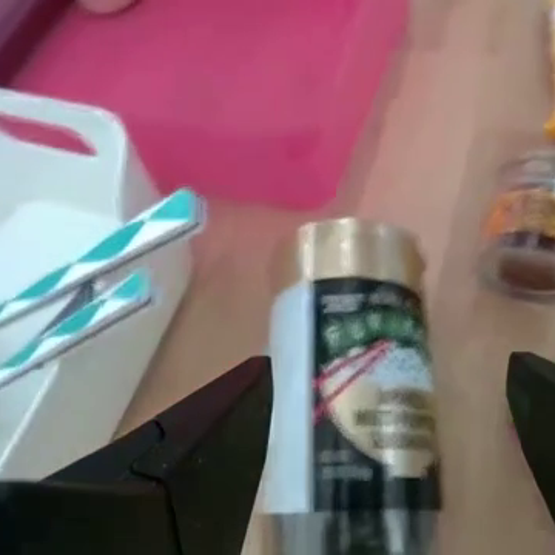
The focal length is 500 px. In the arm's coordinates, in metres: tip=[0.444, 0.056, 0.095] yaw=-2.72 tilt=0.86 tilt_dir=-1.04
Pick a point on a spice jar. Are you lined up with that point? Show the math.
Spice jar: at (364, 347)
Going straight down, the gripper lands at: (393, 415)
Offset right in the image ≈ -0.008 m
Offset up in the image ≈ 0.020 m
Image right, in the arm's axes = (cos(yaw), sin(yaw)) = (cos(-2.72), sin(-2.72)) = (-0.912, -0.409)
Image up, in the arm's axes = (-sin(yaw), cos(yaw)) = (0.409, -0.912)
Move = offset right × image right + offset up × image up = -0.008 × (-0.912, -0.409) + 0.020 × (0.409, -0.912) = (0.015, -0.015) m
Goal = tip + move = (0.444, 0.056) + (0.015, -0.015) = (0.459, 0.041) m
Length of the move = √(0.015² + (-0.015)²) = 0.021 m
Lined up (within 0.02 m)? 0.021 ≥ 0.02, so no
